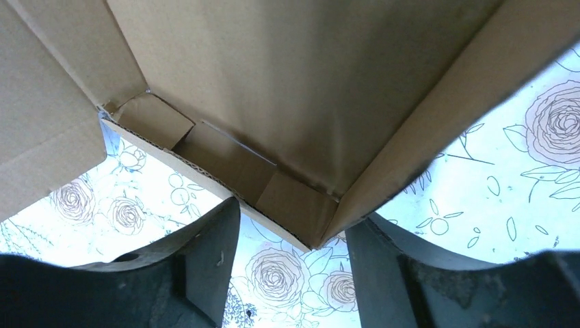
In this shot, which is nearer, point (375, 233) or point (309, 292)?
point (375, 233)

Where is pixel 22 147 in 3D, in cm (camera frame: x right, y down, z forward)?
(-13.0, -0.9, 14.0)

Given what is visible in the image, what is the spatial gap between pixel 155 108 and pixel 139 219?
0.252 ft

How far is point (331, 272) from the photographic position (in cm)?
17.2

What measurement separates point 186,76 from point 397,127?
9.6cm

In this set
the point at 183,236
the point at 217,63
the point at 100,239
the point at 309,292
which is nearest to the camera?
the point at 183,236

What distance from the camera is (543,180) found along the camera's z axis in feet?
0.475

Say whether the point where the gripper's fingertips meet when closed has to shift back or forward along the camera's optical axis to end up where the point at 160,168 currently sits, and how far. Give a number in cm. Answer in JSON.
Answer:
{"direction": "forward", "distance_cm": 3.3}

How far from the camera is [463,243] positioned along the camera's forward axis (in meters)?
0.156

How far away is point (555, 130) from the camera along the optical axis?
141 mm

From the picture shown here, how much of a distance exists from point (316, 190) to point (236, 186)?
0.132 ft

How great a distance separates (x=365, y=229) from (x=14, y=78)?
15.3 cm

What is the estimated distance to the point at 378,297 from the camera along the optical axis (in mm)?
89

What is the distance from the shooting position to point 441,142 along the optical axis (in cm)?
6.2

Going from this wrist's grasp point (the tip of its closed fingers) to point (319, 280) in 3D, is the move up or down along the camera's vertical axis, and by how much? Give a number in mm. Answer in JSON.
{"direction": "down", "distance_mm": 49}

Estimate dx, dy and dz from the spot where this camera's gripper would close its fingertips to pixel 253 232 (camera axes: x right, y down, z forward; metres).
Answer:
(-0.023, 0.021, 0.028)

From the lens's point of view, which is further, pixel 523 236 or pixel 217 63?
pixel 523 236

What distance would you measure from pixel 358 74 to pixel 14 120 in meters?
0.150

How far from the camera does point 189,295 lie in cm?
7.8

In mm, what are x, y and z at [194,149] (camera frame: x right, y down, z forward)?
(-52, -9, 155)

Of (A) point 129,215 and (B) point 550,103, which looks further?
(A) point 129,215

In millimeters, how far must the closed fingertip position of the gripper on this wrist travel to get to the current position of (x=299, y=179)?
13

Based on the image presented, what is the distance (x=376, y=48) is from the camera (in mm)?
80

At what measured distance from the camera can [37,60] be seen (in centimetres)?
12.2

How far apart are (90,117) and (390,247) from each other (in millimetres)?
160

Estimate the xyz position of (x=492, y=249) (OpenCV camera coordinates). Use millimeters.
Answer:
(105, 43, 154)

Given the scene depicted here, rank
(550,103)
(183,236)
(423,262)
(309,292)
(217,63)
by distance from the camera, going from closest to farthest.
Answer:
(423,262), (183,236), (217,63), (550,103), (309,292)
